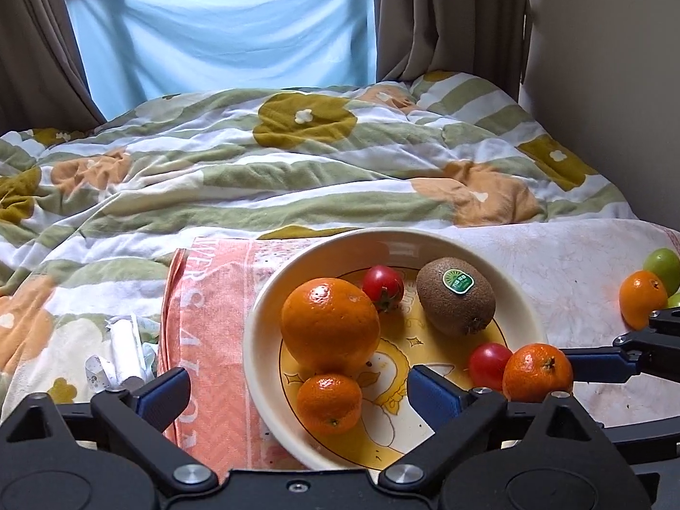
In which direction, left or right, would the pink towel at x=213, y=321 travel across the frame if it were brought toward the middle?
Right
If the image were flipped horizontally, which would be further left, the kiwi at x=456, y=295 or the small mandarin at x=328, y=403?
The kiwi
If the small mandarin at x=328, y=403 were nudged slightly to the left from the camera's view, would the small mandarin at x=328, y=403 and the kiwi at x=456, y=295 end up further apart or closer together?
Further apart
